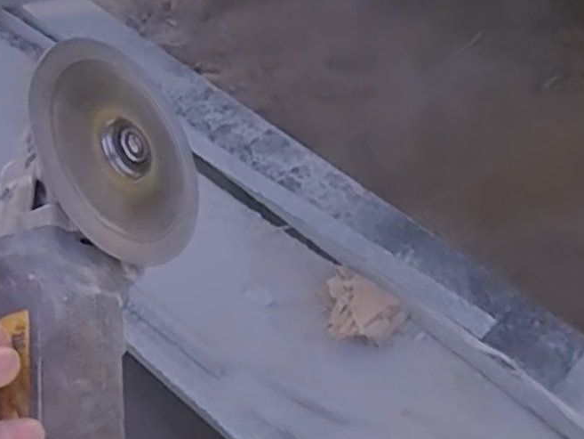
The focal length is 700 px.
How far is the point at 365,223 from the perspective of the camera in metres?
0.608

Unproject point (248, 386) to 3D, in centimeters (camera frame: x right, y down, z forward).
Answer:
(-3.3, 12.1, 51.0)

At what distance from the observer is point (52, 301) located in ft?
0.930

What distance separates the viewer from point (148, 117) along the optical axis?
32.9 cm

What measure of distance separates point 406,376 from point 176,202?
0.913 ft

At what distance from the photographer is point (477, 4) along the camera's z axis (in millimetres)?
849

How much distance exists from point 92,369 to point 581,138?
65.6 cm

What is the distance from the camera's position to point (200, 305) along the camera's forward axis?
545mm

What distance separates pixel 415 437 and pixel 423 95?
41.7cm

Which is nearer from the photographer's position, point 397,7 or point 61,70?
point 61,70

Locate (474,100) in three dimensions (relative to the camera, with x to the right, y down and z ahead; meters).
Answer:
(0.188, -0.127, 0.815)

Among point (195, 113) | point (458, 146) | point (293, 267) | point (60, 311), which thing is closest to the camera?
point (60, 311)

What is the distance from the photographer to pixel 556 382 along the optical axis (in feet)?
1.715

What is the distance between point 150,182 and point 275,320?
0.250 m

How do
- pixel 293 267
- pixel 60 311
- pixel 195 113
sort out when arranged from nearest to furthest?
pixel 60 311 → pixel 293 267 → pixel 195 113

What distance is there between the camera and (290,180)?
635 millimetres

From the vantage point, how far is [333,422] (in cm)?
50.5

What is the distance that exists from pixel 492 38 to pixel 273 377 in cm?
51.2

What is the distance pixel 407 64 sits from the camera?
2.677ft

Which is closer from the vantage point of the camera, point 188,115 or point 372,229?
point 372,229

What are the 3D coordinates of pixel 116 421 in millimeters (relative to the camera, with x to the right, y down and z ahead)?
(-74, 84, 283)

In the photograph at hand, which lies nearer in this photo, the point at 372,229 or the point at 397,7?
the point at 372,229

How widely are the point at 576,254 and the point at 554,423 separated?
25.7 centimetres
